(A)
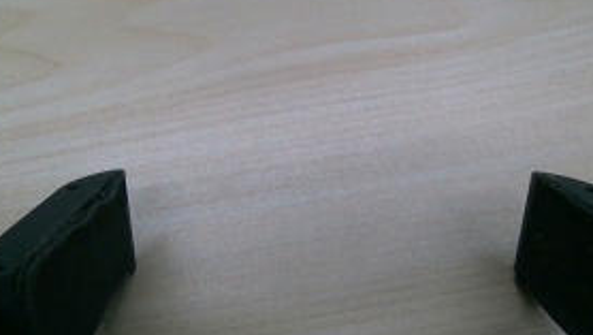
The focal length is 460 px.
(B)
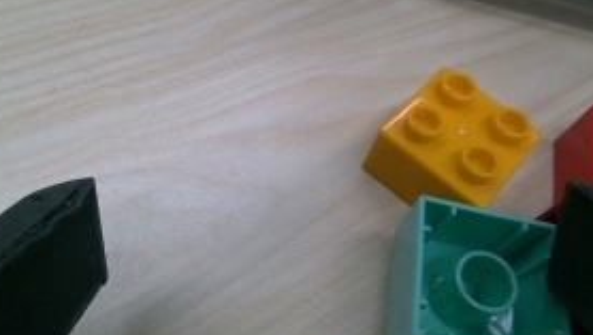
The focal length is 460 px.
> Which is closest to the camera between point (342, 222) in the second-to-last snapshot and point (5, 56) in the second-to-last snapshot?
point (342, 222) in the second-to-last snapshot
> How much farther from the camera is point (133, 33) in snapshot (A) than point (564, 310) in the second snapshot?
5.0 cm
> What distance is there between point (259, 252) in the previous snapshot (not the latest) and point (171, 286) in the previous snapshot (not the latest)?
2.1 cm
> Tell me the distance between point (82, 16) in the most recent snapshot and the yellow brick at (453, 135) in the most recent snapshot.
12.3 cm
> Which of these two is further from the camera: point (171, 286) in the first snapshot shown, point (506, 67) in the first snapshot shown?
point (506, 67) in the first snapshot shown
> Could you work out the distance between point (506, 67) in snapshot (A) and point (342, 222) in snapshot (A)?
6.6 cm
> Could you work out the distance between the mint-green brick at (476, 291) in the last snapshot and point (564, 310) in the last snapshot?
2.1 cm
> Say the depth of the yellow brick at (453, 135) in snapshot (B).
11.9 cm
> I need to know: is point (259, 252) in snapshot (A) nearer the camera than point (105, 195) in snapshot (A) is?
no
